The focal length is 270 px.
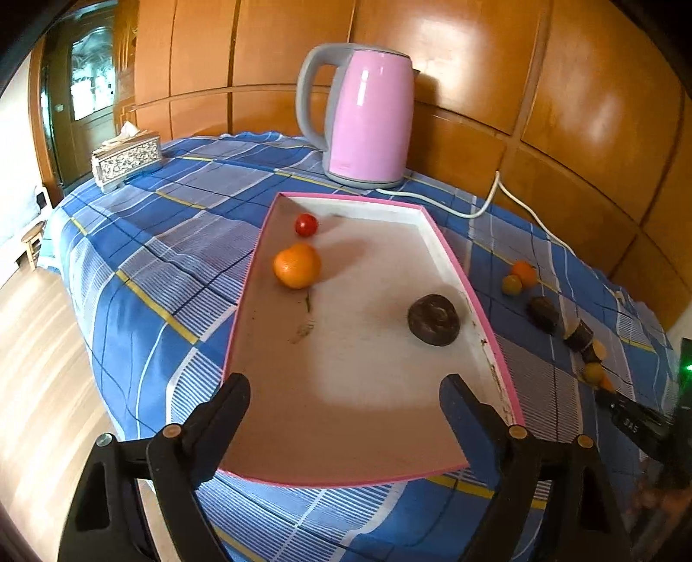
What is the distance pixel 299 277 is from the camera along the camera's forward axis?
0.213 meters

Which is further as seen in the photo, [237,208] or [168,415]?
[237,208]

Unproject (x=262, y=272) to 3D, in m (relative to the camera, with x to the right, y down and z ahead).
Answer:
(-0.074, -0.026, 0.232)

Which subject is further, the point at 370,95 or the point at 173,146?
the point at 173,146

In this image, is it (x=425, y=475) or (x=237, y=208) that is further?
(x=237, y=208)

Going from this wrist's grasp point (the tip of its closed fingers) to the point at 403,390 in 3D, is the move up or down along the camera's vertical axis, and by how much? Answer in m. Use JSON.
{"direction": "down", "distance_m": 0.028}

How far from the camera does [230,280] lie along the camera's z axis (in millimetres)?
232

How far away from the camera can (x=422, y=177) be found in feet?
1.612

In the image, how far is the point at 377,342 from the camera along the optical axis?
204 mm

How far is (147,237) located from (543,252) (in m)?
0.632

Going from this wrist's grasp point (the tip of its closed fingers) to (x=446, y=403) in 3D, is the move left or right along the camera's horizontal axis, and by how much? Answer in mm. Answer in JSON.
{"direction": "right", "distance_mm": 43}

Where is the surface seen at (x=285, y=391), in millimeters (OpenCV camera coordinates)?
(-39, 60, 167)

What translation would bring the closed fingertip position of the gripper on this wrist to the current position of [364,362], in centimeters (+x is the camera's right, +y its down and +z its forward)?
(1.5, 1.0, 6.0)

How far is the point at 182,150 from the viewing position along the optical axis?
1.809ft

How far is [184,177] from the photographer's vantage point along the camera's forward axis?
0.414 meters

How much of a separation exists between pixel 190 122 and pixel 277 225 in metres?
0.840

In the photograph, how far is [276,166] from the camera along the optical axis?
0.452 m

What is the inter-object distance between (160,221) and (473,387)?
1.377 feet

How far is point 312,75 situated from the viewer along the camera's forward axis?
283 mm

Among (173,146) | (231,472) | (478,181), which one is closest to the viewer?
(231,472)

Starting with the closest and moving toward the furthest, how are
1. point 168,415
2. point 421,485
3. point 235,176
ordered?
1. point 421,485
2. point 168,415
3. point 235,176

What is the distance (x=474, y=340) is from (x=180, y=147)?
853 millimetres

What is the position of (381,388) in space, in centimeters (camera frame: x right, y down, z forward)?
(2.6, 6.0, 17.7)

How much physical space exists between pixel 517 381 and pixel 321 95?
67.7cm

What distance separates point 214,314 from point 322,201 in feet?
0.638

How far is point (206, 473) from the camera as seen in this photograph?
2.43 inches

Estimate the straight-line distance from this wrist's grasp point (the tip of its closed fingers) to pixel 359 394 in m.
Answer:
0.052
